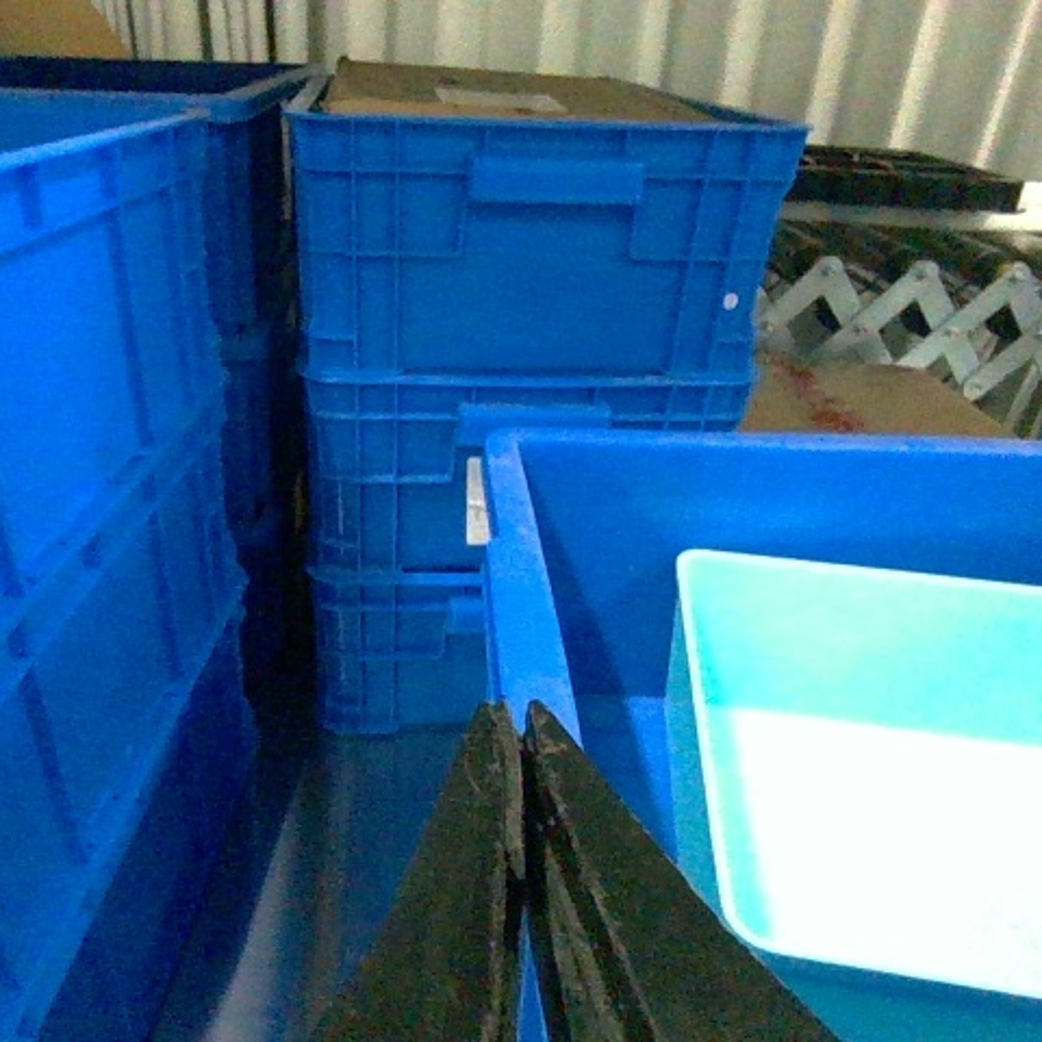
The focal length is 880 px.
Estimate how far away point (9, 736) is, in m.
0.346
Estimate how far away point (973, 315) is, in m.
1.049
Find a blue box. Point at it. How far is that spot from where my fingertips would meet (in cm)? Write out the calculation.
Where the fingertips would meet: pixel (508, 740), depth ≈ 10.0 cm
Blue box: pixel (598, 248), depth ≈ 54.9 cm
Forward = object depth - fingertip depth = 54.9 - 10.0 = 44.9 cm
Right of the fingertips ≈ 9.5 cm
Down from the fingertips ≈ -20.6 cm
Distance = sqrt(forward^2 + right^2 + down^2) = sqrt(44.9^2 + 9.5^2 + (-20.6)^2) = 50.3 cm
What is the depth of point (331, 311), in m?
0.563
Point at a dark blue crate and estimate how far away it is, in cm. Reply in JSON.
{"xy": [400, 639], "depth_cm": 69.5}
